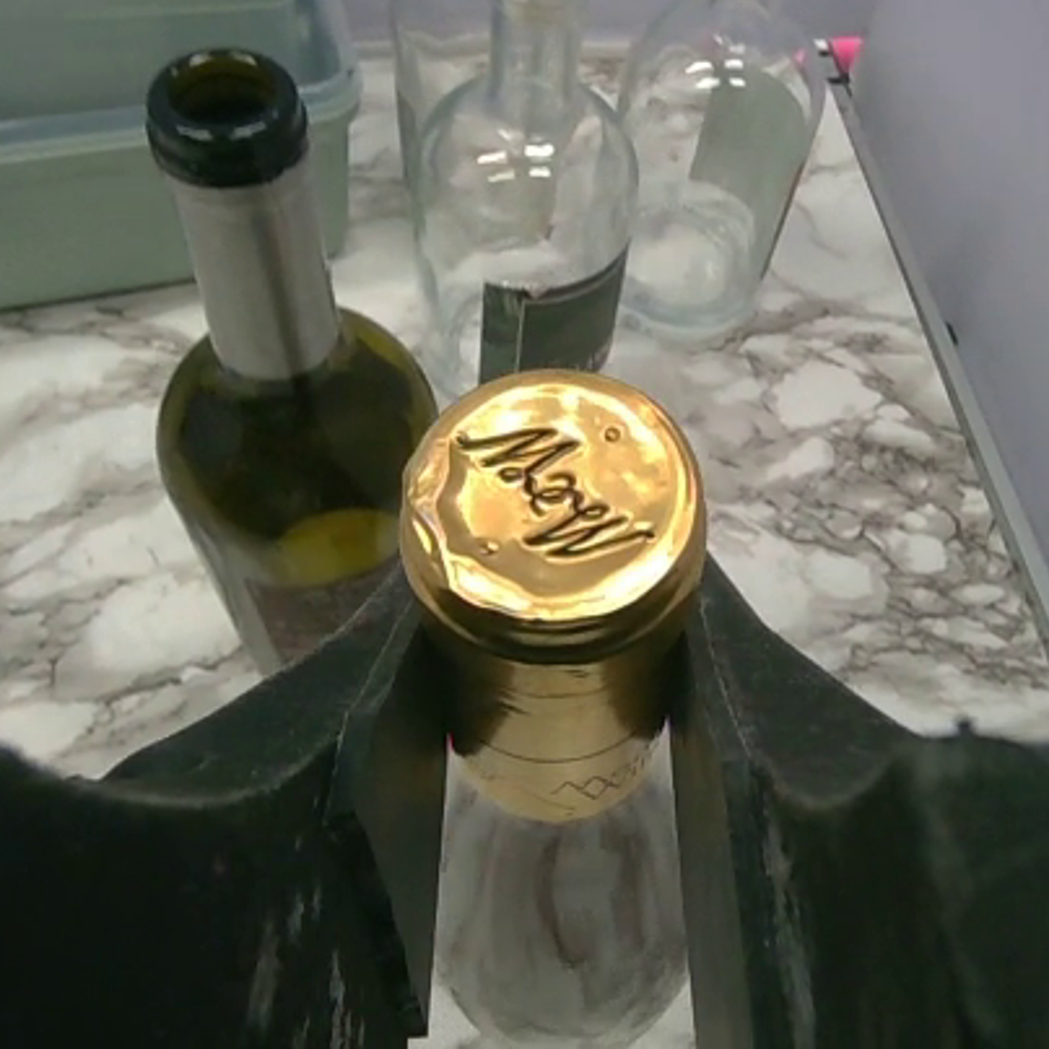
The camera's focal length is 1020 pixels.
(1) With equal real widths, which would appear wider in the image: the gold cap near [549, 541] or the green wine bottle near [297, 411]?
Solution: the gold cap
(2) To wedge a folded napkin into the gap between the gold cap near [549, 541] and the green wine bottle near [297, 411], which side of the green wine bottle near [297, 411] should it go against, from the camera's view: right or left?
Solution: right
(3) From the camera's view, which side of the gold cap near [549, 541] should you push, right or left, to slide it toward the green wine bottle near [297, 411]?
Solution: right
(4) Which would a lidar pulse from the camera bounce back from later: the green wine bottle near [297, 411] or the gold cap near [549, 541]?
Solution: the green wine bottle
